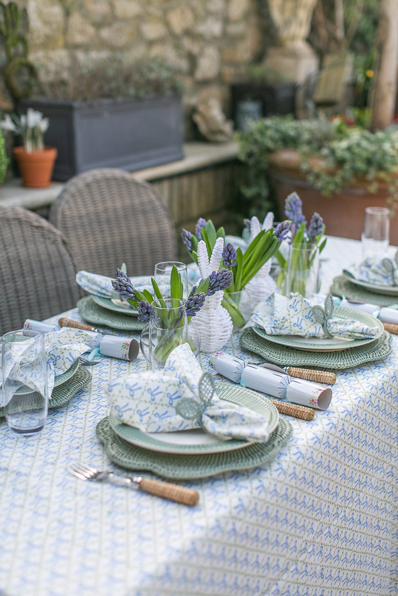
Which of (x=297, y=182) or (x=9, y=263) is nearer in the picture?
(x=9, y=263)

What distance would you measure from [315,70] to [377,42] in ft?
3.15

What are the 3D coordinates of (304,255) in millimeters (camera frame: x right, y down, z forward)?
(224, -91, 1313)

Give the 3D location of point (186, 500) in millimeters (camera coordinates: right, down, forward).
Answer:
(-16, 248, 753)

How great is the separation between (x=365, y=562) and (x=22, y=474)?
63 centimetres

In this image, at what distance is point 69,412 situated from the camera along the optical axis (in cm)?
99

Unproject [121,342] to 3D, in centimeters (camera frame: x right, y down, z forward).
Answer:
(-15, 8, 116)

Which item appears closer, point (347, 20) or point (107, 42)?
point (107, 42)

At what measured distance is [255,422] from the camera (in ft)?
2.79

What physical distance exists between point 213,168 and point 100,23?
92 cm

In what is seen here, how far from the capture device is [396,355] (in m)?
1.19

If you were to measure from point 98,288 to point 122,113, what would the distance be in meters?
1.56

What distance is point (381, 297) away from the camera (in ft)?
4.85

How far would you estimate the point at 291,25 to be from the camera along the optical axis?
3947 mm

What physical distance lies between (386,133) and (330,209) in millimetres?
424

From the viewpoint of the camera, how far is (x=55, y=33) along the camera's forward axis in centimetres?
268

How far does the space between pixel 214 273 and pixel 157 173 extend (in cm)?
192

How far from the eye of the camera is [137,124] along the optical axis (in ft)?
9.25

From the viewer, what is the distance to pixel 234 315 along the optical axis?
4.20 ft

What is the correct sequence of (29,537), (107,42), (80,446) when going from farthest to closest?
(107,42) → (80,446) → (29,537)

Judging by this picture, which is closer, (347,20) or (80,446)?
(80,446)

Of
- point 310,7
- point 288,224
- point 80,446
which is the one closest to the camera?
point 80,446

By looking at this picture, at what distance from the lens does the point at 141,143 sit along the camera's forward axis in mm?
2871
